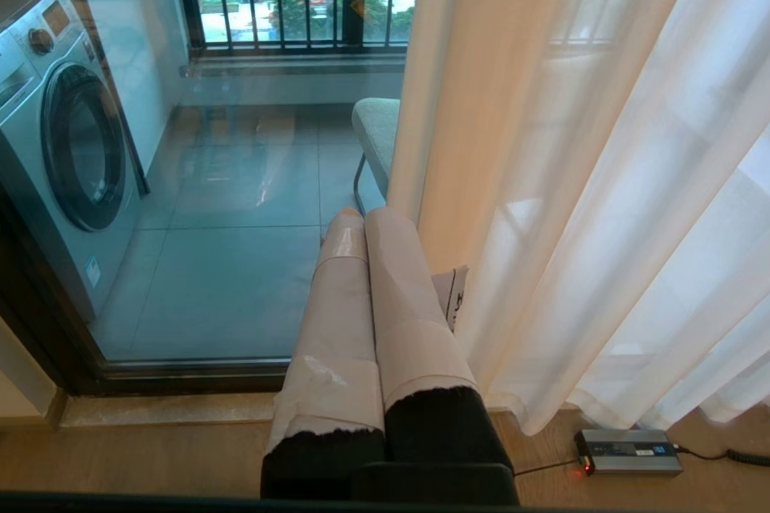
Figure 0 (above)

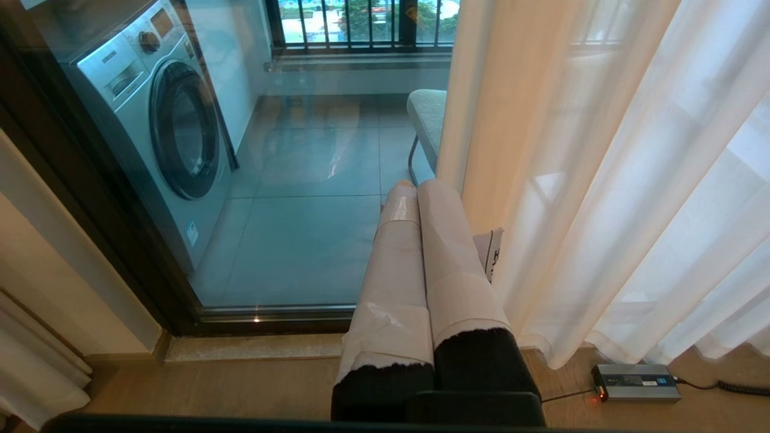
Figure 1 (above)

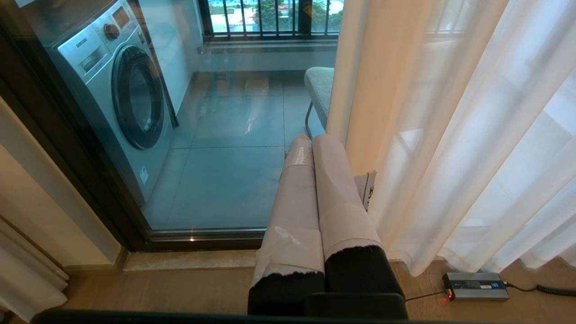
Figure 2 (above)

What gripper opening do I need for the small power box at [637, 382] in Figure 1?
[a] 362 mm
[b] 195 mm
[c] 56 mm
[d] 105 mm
[d] 105 mm
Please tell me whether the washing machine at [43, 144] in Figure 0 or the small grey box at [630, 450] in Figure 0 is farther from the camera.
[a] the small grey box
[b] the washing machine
[a] the small grey box
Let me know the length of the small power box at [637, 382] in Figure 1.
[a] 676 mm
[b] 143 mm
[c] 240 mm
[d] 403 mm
[c] 240 mm
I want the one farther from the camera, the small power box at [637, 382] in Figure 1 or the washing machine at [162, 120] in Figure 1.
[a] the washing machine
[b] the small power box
[b] the small power box
